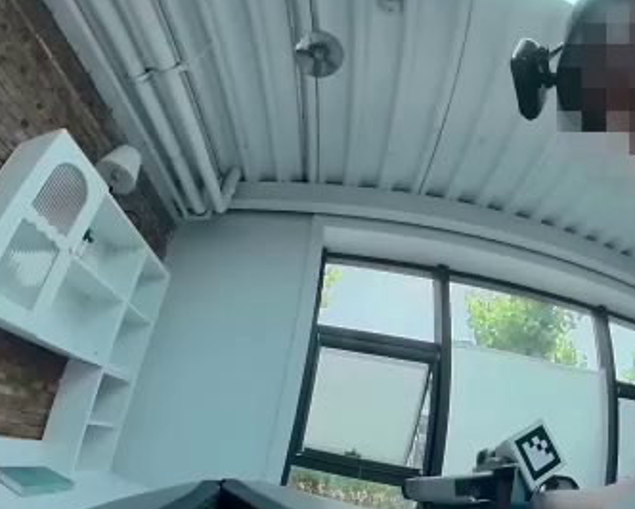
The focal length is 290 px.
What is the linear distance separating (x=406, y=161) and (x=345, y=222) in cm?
59.3

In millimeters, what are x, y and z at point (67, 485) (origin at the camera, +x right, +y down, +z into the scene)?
(-808, 753, 509)

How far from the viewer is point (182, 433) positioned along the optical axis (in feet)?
4.16

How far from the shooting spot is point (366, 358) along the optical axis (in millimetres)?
2034

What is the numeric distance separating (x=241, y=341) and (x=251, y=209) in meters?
1.09

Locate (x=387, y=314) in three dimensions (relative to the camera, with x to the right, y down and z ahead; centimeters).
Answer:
(53.1, 42.8, 221.1)

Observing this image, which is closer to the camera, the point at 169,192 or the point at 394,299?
the point at 169,192

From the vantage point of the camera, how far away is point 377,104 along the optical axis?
5.914ft

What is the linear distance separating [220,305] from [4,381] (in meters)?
1.30

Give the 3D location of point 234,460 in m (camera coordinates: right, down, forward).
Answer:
(-0.387, 1.086, 1.232)

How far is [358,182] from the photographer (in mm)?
2313

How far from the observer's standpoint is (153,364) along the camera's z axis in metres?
1.48

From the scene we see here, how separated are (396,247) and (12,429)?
8.637ft

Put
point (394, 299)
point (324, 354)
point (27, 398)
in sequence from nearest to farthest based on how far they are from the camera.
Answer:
1. point (27, 398)
2. point (324, 354)
3. point (394, 299)

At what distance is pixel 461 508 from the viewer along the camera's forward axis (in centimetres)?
24.6

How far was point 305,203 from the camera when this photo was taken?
2194mm

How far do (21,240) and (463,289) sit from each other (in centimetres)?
278.6

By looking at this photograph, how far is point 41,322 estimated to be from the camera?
2.013 ft

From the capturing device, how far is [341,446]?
1.67 meters

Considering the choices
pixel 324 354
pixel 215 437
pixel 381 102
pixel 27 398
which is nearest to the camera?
pixel 27 398

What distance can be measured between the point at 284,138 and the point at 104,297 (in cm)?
155.3

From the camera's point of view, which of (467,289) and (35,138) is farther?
(467,289)

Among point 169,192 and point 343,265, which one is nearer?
point 169,192
